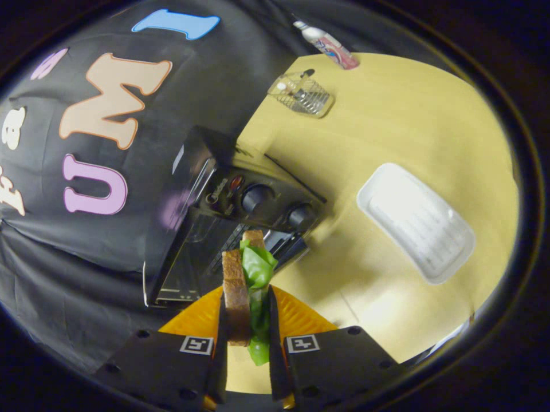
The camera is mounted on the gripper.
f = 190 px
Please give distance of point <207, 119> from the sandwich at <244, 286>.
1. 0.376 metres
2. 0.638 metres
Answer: 2
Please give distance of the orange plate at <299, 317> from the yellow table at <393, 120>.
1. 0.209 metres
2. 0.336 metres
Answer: 2
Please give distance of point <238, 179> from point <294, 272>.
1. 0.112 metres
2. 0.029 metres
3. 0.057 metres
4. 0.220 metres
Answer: 4
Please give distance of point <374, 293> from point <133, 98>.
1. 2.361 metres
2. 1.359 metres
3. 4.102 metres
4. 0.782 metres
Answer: 4
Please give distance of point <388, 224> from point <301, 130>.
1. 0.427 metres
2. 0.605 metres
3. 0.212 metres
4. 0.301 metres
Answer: 4
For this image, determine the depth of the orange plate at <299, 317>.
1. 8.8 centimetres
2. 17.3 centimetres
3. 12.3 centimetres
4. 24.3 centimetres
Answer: 1
